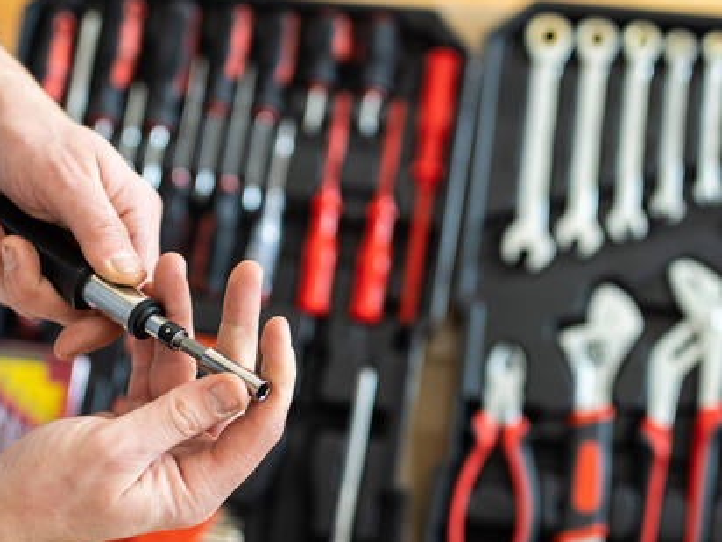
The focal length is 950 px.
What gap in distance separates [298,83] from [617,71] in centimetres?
34

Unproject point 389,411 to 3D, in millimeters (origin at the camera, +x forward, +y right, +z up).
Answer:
(909, 28, -134)

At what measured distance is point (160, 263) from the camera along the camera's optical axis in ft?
1.96

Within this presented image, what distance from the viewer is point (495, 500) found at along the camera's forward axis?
2.96ft

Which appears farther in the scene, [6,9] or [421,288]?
[6,9]

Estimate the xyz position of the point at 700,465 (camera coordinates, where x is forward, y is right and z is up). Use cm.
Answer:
(89, 32, -18)

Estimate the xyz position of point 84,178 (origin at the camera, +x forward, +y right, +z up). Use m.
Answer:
(0.62, -0.18, 0.06)

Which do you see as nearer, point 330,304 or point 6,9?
point 330,304

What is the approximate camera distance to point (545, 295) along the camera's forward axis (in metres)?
0.94

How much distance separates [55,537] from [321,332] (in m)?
0.46

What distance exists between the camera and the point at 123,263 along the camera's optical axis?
0.58 m

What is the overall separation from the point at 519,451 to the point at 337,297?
23 cm

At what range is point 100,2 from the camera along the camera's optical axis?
106 centimetres

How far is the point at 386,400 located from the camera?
0.91 meters

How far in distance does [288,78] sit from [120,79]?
180 millimetres

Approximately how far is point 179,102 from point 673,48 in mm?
522

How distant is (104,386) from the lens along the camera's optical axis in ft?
2.92

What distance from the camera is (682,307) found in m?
0.93

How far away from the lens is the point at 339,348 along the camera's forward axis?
92 centimetres

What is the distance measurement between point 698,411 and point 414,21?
1.60ft
